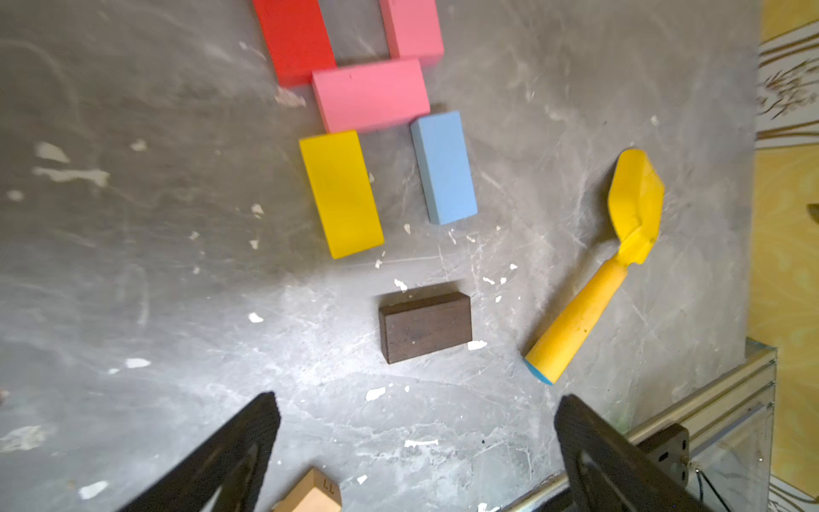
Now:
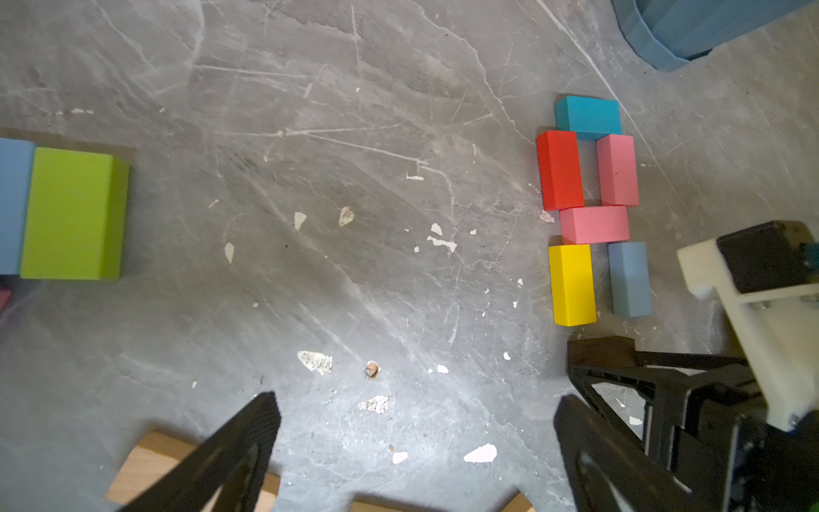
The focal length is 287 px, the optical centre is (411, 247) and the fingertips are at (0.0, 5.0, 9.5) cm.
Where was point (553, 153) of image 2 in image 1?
out of view
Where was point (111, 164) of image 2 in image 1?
out of view
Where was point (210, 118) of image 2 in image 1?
out of view
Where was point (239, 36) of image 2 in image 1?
out of view
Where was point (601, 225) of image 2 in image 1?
[377, 95]
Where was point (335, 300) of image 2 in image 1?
out of view
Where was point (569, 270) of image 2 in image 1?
[319, 175]
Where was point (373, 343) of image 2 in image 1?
out of view
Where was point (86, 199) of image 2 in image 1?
out of view
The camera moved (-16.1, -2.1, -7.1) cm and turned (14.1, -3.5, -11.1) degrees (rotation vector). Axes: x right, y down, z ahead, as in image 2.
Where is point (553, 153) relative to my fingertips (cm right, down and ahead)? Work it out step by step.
In image 1: out of view, so can't triangulate
Estimated depth ≈ 23.6 cm
Right of the camera ≈ 11.7 cm
Down from the camera ≈ -7.3 cm
From the fingertips = (right, down, depth) - fingertips = (11.7, -7.3, 23.6) - (0.0, 5.0, 9.5) = (11.7, -12.3, 14.1) cm
Is that point where the fingertips would close? no
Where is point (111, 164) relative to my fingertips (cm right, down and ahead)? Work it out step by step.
In image 1: out of view, so can't triangulate
Estimated depth ≈ 14.6 cm
Right of the camera ≈ -15.4 cm
Down from the camera ≈ -3.9 cm
From the fingertips = (right, down, depth) - fingertips = (-15.4, -3.9, 14.6) - (0.0, 5.0, 9.5) = (-15.4, -8.9, 5.1) cm
Is that point where the fingertips would close? no
